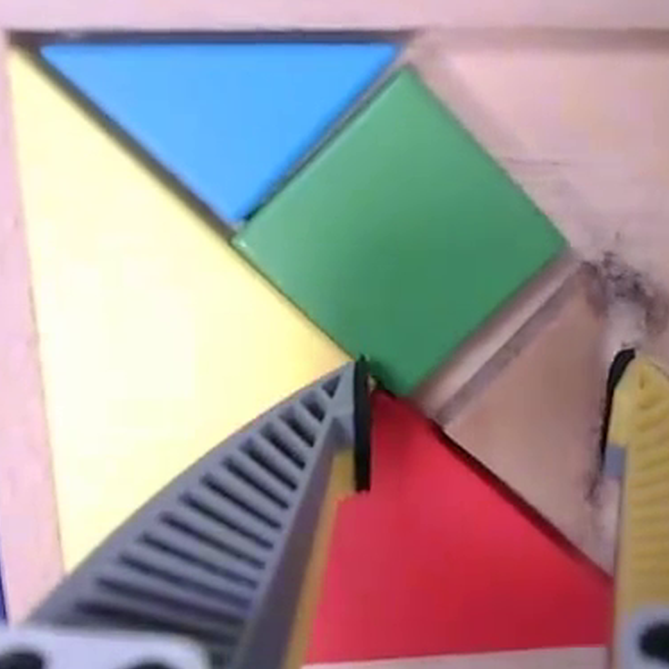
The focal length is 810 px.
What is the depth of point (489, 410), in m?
0.133
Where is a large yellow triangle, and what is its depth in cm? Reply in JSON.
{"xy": [142, 310], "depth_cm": 12.0}
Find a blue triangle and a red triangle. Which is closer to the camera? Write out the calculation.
Blue triangle: at (220, 95), depth ≈ 11.3 cm
Red triangle: at (428, 546), depth ≈ 13.6 cm
Compare the depths: 11.3 < 13.6
Closer: blue triangle
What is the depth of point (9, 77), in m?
0.110
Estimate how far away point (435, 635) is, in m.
0.141
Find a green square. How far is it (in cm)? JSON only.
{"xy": [401, 231], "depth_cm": 11.8}
